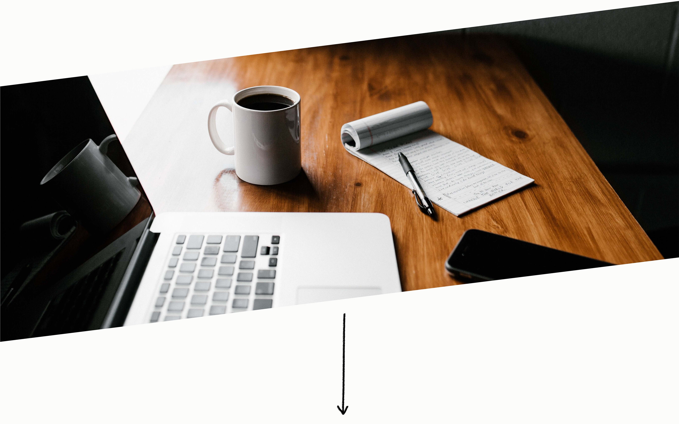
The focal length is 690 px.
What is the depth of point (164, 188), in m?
0.726
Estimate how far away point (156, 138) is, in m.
0.818
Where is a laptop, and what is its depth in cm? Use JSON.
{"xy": [214, 269], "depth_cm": 61.3}
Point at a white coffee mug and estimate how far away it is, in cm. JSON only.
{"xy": [262, 137], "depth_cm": 70.4}
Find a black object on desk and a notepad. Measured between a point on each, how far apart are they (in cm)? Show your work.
Black object on desk: at (509, 258), depth: about 62.5 cm
Notepad: at (429, 159), depth: about 79.0 cm
Gap across the image: about 11.5 cm
Depth gap = 79.0 - 62.5 = 16.5 cm
Distance = sqrt(gap across the image^2 + depth gap^2) = sqrt(11.5^2 + 16.5^2) = 20.1 cm
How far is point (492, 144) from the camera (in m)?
0.831
